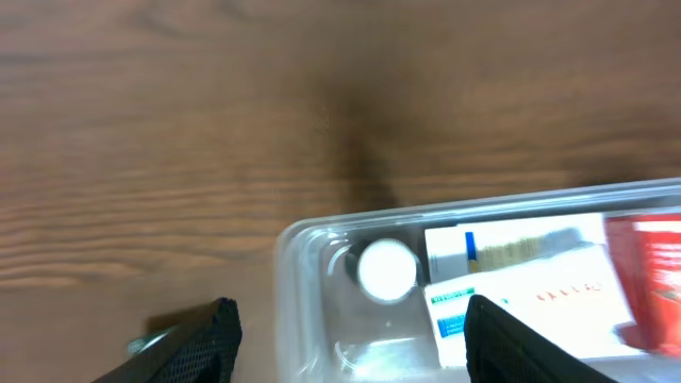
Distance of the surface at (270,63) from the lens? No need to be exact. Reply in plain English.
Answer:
From where the picture was taken, the surface at (270,63) is about 32 centimetres away.
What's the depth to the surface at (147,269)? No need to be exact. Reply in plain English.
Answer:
The photo places the surface at (147,269) at a depth of 30 centimetres.
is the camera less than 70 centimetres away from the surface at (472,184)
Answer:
Yes
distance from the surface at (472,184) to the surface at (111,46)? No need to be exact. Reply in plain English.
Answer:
The distance of the surface at (472,184) from the surface at (111,46) is about 36 centimetres.
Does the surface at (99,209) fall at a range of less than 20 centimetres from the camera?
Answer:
No
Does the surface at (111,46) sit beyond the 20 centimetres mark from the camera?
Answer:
Yes
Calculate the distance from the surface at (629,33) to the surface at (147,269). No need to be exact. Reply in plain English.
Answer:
distance from the surface at (629,33) to the surface at (147,269) is roughly 47 centimetres
